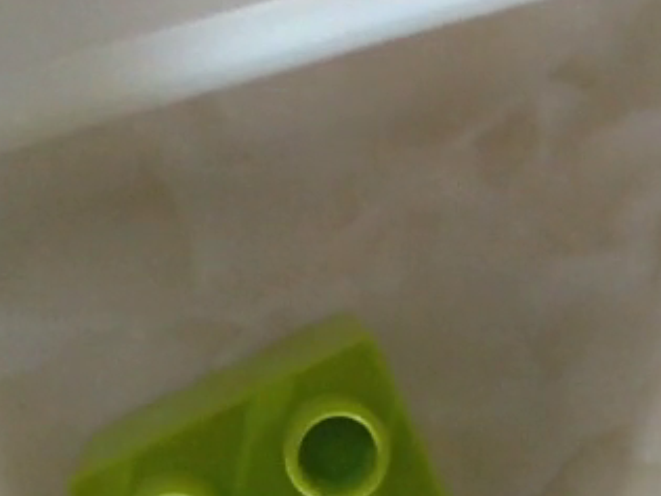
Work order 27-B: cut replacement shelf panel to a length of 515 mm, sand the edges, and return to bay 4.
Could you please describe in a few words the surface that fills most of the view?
A greyish-beige marbled surface
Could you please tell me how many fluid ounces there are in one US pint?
16 US fluid ounces
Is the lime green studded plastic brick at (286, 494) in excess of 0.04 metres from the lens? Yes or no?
yes
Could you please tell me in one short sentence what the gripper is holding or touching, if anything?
No gripper is visible in the photo, and nothing can be seen being held.
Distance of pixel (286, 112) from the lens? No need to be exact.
0.09 metres
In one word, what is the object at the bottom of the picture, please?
Brick
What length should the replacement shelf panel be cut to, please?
515 mm
